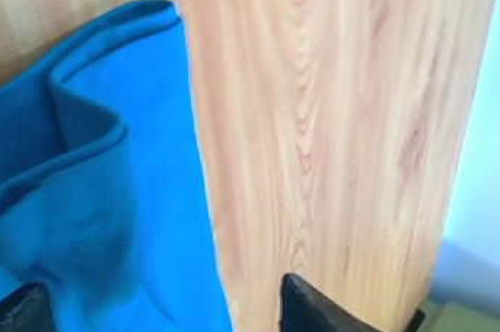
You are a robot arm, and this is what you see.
I need the distance from the fingertips to the teal-blue cloth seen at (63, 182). Give it in inches. 1.5 inches
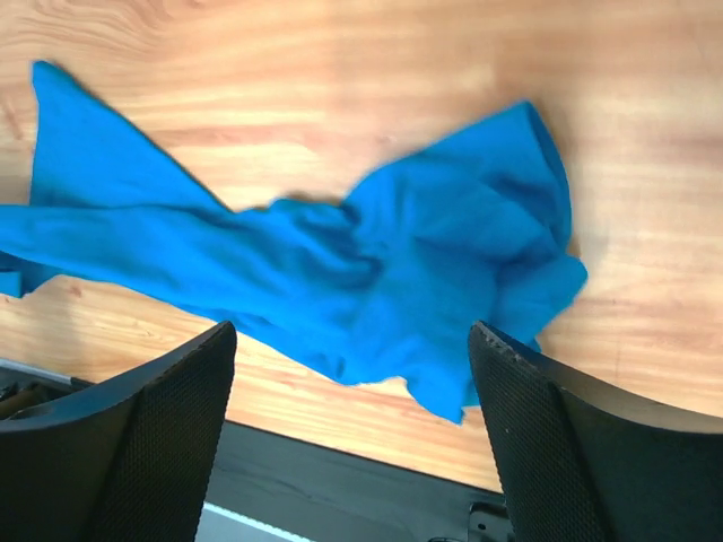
I need the distance from the fingertips to the blue cloth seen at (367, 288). Give it in inches. 4.6 inches
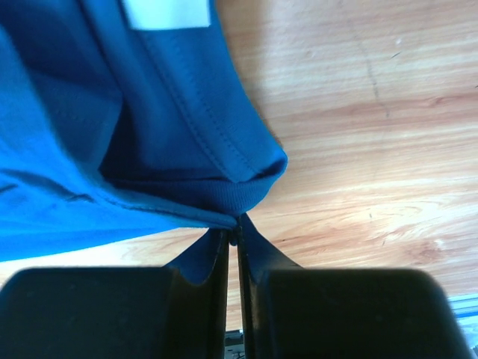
I need the distance from the fingertips to the small white tag. Give it in inches. 3.9 inches
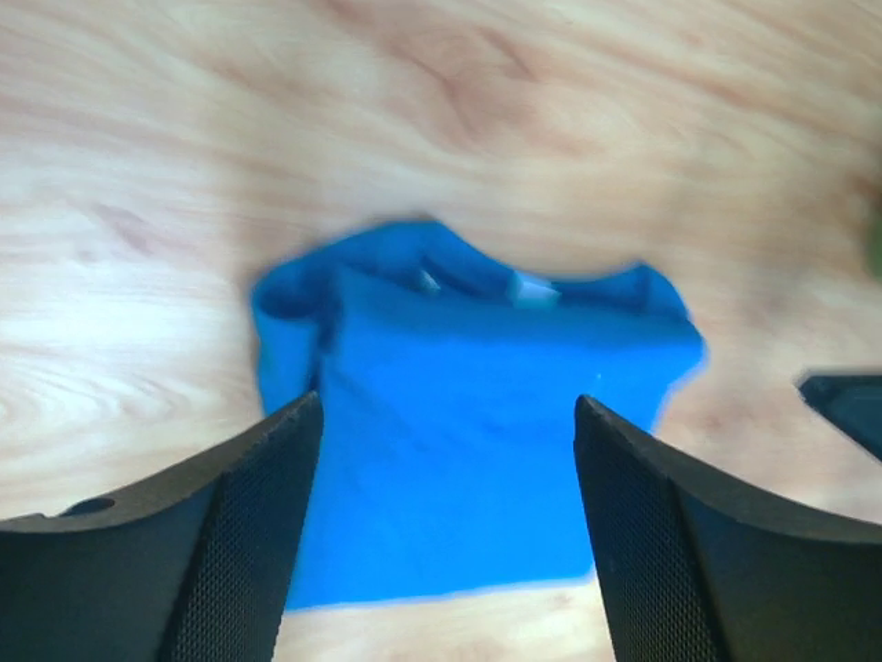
I need the distance from the fingertips to the small white tag seen at (531, 290). Give it in inches. 6.4 inches
